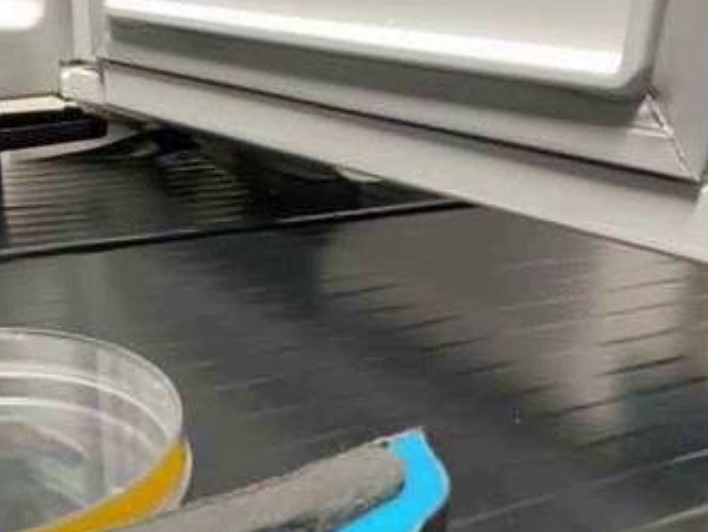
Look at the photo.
So how far away from us is the spot at pixel <362, 279> in this picture? Roughly is fine. Reply in plain English. -> About 14 inches.
farther from camera: the spot at pixel <594, 139> or the spot at pixel <702, 528>? Reply in plain English. -> Looks like the spot at pixel <594, 139>.
I need to know: is the spot at pixel <7, 113> over 10 inches from the camera? -> Yes
Is the spot at pixel <58, 50> less than 9 inches from the camera? -> No
Estimate the distance from the camera to the spot at pixel <617, 477>. Roughly is fine. Reply in plain English. -> About 9 inches.
In three-dimensional space, how far apart are the spot at pixel <7, 113> and the spot at pixel <617, 477>? Roughly is fine. Reply in plain English. -> That's roughly 14 inches.
So is the spot at pixel <205, 50> further from the camera than 7 inches, would you say? -> Yes
Measure the spot at pixel <205, 50> to the spot at pixel <362, 279>, straight line. Roughly is fine. Reply in plain English. -> Approximately 5 inches.
